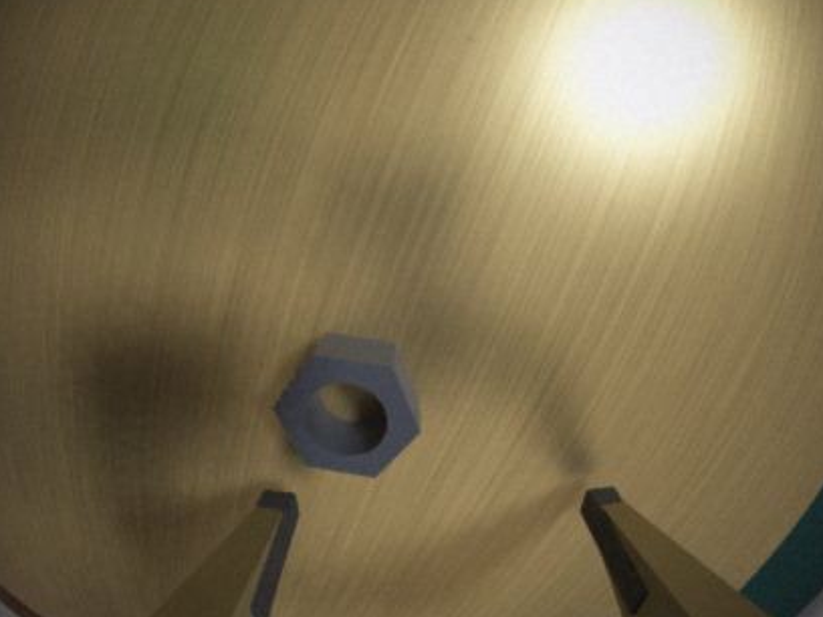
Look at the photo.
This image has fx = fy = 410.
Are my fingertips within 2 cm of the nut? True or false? false
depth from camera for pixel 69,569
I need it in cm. 12.4
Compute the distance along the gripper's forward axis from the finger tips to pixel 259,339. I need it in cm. 0.7
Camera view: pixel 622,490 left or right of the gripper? right
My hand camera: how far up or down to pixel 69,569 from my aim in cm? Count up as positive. -7.7
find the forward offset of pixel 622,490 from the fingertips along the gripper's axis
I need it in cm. 0.7
